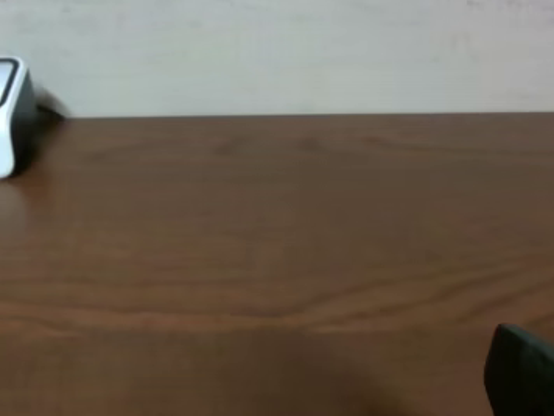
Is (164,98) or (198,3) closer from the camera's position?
(198,3)

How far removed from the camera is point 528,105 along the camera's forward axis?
2.055 ft

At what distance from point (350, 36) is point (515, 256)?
0.973 ft

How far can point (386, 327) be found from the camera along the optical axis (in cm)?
32.6

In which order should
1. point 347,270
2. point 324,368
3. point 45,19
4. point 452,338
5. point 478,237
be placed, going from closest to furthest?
point 324,368 → point 452,338 → point 347,270 → point 478,237 → point 45,19

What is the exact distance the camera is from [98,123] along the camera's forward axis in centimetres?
56.7

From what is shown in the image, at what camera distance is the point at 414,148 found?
1.761 ft

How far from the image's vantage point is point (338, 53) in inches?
22.48

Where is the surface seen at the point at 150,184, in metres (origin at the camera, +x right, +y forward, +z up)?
(-0.118, 0.460, 0.022)

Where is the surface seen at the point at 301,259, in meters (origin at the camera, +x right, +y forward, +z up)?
(0.017, 0.380, -0.038)

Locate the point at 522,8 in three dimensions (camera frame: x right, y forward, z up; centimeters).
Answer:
(26.4, 56.6, 21.6)

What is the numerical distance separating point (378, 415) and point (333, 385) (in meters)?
0.03

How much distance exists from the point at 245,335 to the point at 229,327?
1.2cm

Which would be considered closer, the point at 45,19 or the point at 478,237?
the point at 478,237

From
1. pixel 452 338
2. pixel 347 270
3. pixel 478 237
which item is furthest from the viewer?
pixel 478 237

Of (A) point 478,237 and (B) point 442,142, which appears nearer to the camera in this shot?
(A) point 478,237

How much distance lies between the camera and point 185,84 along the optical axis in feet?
1.88

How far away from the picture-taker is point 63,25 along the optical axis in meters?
0.52

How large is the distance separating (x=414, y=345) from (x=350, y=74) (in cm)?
35.7

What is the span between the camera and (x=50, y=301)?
33.0 cm

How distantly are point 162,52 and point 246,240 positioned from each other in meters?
0.27

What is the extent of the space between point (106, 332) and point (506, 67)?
52.5cm

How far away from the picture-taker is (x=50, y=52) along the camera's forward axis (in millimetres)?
537
